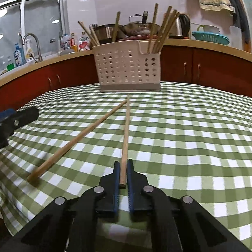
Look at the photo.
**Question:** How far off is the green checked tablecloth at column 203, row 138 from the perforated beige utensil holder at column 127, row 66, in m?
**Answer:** 0.259 metres

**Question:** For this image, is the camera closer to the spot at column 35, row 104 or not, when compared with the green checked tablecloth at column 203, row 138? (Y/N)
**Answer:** N

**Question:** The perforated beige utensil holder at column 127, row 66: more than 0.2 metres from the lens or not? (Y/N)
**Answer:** Y

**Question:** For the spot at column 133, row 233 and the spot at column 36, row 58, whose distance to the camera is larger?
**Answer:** The spot at column 36, row 58

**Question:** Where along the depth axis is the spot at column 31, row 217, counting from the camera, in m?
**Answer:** 0.073 metres

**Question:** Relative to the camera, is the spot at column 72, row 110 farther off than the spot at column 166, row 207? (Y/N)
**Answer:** Y

